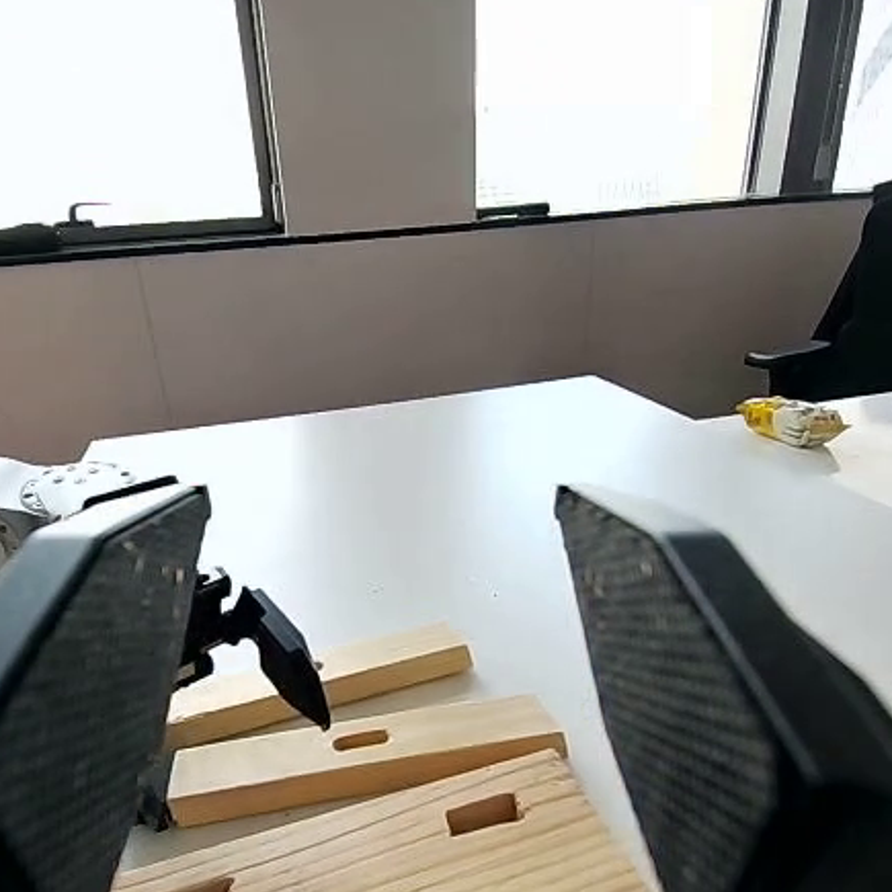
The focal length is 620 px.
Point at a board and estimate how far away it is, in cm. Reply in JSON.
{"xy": [390, 751], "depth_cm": 31.9}
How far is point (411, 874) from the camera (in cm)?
26.0
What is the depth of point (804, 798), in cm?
5.0
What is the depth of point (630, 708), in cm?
8.0
